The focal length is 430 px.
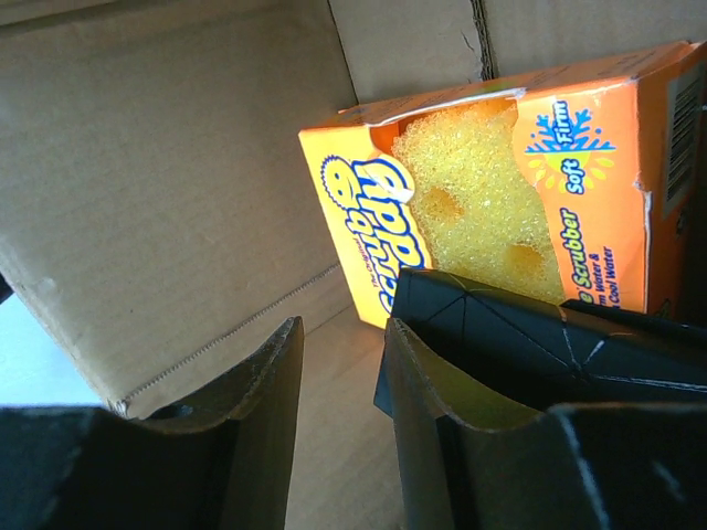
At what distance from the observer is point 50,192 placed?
0.574 feet

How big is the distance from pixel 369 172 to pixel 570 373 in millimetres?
103

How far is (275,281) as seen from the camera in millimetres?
240

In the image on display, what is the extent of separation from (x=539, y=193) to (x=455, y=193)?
0.030 metres

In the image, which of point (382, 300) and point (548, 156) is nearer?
point (548, 156)

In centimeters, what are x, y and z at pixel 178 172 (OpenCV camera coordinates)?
(-8.0, -4.3, 19.8)

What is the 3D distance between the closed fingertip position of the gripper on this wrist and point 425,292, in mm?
34

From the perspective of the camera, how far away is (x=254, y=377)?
0.093 m

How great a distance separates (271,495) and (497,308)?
3.39 inches

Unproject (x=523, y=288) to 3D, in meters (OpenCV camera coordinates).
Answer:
(0.058, 0.008, 0.146)

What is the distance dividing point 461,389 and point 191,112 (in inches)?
6.74

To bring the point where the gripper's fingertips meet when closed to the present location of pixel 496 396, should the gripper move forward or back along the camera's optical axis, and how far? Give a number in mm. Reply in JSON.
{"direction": "back", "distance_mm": 67}

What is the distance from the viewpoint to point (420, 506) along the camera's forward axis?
83 mm

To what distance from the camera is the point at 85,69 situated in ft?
0.558

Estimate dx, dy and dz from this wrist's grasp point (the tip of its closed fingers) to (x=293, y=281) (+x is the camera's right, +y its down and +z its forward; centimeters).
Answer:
(-3.1, -1.2, 9.7)

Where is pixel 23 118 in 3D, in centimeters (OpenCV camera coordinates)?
(-12.6, -5.7, 16.4)

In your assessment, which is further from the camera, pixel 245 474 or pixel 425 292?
pixel 425 292

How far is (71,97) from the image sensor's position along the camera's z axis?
0.558ft

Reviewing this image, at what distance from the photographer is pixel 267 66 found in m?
0.206

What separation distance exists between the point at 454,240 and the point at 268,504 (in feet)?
0.354

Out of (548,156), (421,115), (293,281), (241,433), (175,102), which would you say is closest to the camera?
(241,433)

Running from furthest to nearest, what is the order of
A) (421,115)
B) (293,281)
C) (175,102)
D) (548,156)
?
(293,281), (175,102), (421,115), (548,156)

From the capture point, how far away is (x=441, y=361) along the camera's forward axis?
0.103 meters

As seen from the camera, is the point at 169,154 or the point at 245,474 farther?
the point at 169,154

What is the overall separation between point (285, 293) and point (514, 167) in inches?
5.93

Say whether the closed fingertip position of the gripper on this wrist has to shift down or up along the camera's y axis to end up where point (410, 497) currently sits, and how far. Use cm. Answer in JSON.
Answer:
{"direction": "down", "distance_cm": 3.1}

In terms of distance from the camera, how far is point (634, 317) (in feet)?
0.381
